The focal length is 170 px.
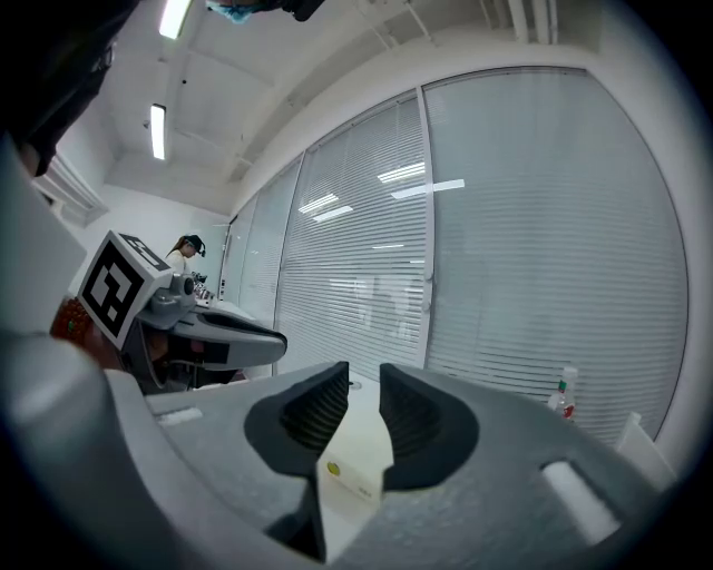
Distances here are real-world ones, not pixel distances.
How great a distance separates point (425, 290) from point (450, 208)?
32.9 cm

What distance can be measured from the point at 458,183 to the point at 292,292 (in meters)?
1.112

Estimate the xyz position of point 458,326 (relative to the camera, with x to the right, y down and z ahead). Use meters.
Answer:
(0.334, 0.156, 0.503)

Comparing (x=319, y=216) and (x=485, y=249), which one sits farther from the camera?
(x=319, y=216)

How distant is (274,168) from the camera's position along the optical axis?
5.911 ft

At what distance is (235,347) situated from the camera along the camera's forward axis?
11.7cm

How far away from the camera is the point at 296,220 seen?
121.1cm

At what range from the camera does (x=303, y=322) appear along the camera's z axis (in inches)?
39.01

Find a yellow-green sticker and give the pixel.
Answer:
(335,469)

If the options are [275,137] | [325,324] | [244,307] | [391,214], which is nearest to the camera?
[391,214]

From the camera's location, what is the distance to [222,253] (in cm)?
305.5

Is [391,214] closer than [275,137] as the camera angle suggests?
Yes

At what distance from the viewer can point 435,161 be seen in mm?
621

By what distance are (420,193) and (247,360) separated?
777mm

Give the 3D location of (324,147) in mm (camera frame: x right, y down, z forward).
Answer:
(-283, -1128, 1203)

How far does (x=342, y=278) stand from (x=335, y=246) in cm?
19.5

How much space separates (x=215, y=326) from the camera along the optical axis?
116mm

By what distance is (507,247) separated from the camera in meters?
0.438
